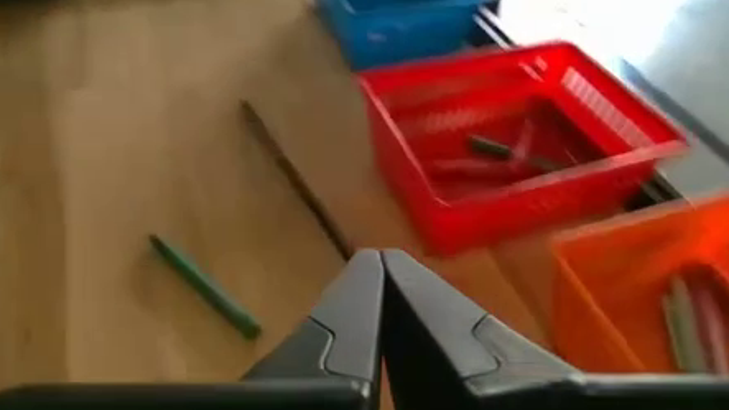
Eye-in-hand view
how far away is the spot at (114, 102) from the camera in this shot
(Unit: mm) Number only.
359
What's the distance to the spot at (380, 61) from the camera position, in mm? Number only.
400
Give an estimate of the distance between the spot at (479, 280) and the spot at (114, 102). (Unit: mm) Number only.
269
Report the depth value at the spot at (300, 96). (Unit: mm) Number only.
378
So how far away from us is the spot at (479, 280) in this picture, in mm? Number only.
285
